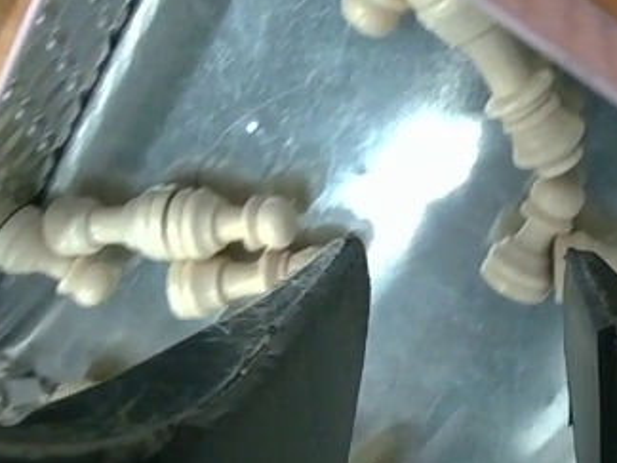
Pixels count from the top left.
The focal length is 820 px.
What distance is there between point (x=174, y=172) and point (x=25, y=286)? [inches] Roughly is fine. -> about 2 in
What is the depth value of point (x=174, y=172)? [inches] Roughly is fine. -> about 8 in
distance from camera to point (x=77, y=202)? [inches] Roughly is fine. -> about 8 in
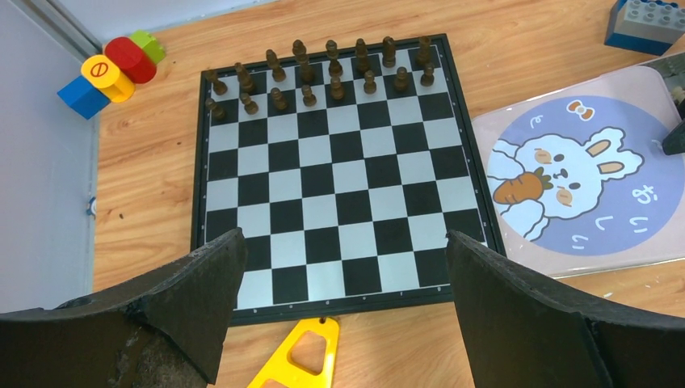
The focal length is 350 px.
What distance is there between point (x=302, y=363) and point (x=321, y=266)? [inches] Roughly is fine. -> about 4 in
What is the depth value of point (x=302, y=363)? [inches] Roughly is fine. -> about 13 in
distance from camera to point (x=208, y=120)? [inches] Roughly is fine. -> about 17 in
